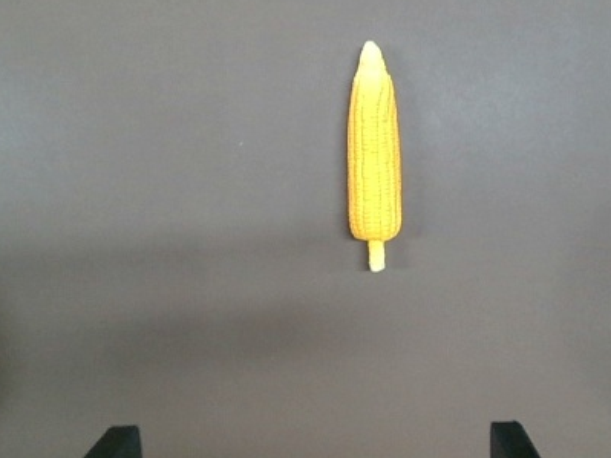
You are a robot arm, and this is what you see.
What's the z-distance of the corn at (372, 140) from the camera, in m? 0.527
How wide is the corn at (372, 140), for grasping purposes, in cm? 4.5
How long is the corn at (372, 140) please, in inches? 8.3
